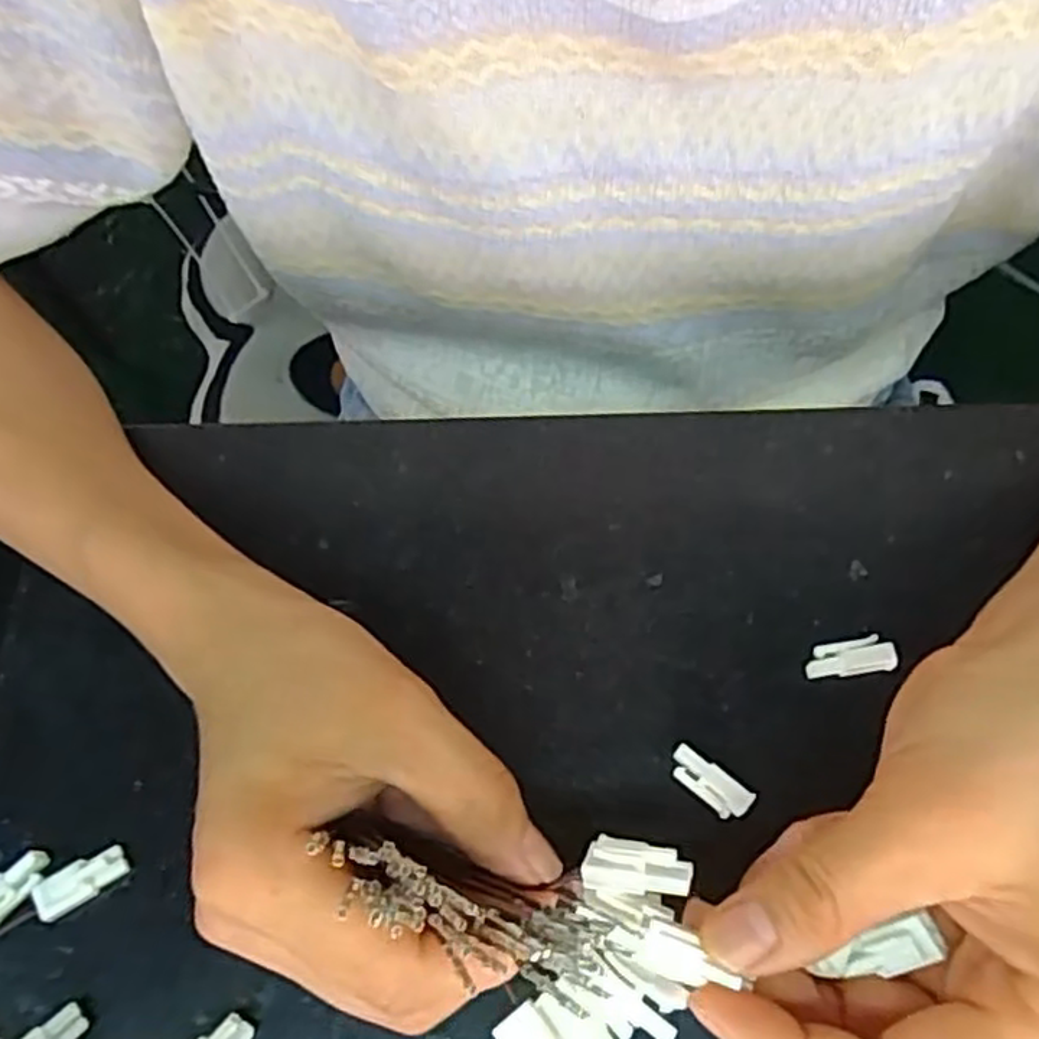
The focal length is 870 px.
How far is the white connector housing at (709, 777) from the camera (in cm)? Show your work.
Endpoints: (672, 756), (747, 813)
Real size ≈ 2.8 cm
Size in the image = √((747 - 672)² + (813 - 756)²) = 94 px
Depth = focal length · real size / size in the image = 870 · 2.8 / 94 = 25.9 cm
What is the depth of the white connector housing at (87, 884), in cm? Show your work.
Endpoints: (34, 909), (125, 855)
Real size ≈ 3.1 cm
Size in the image = √((125 - 34)² + (909 - 855)²) = 106 px
Depth = focal length · real size / size in the image = 870 · 3.1 / 106 = 25.4 cm
